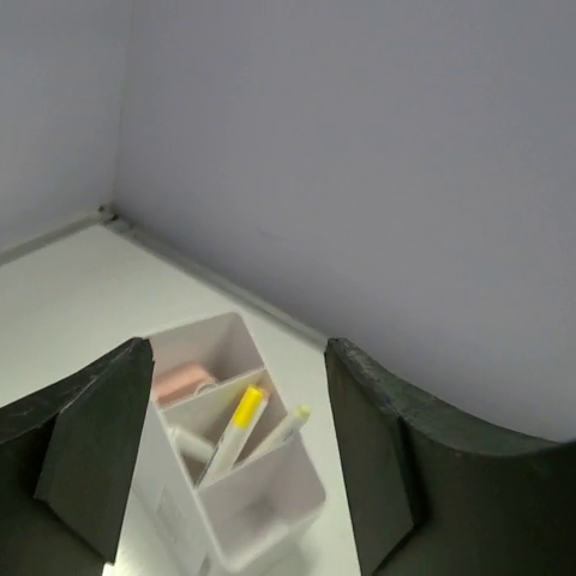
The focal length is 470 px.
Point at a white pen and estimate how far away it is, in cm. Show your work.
Pixel: (295, 419)
Endpoints: (259, 455), (308, 406)
Apparent size = √((308 − 259)² + (455 − 406)²) = 69 px
Physical size ≈ 4.9 cm
Distance from the camera = focal length × physical size / apparent size = 470 × 4.9 / 69 = 33.4 cm
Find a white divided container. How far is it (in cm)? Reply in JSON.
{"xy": [234, 525], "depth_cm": 37.1}
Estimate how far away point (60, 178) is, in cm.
62.3
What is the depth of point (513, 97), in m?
0.43
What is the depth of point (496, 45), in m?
0.42
